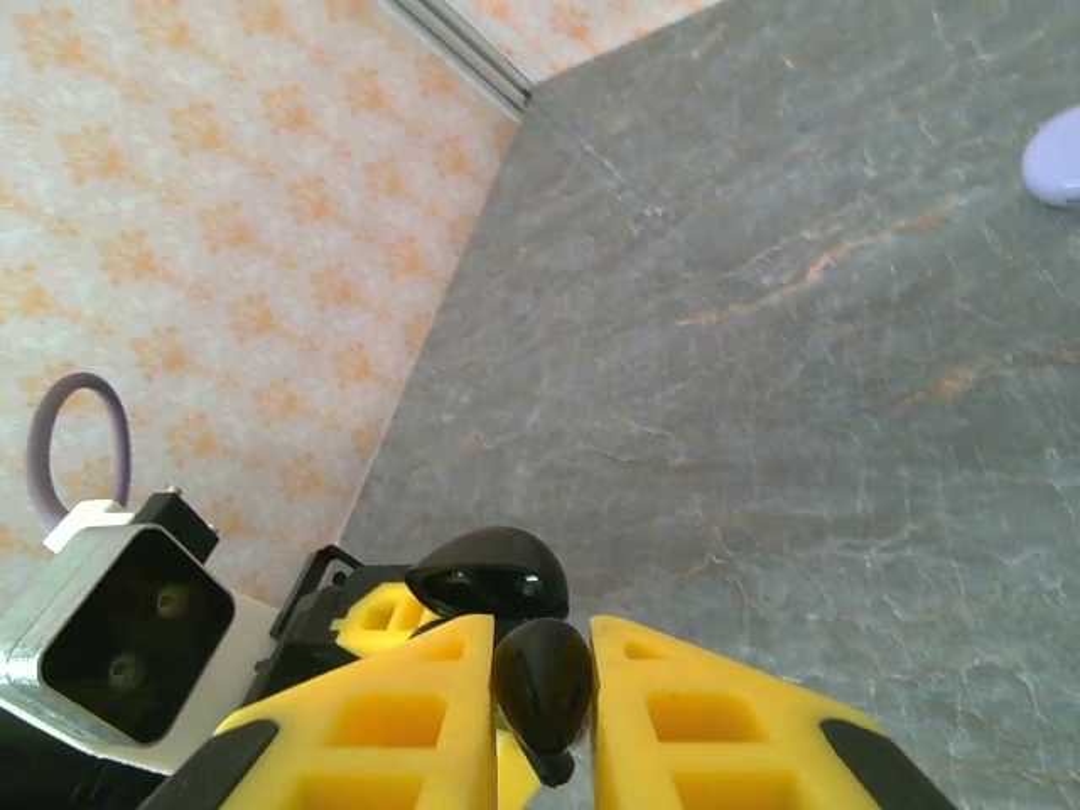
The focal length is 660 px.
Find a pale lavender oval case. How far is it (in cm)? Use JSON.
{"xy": [1052, 156], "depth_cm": 30.0}
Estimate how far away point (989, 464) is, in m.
0.287
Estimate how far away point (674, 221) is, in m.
0.507
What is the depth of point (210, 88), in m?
0.650
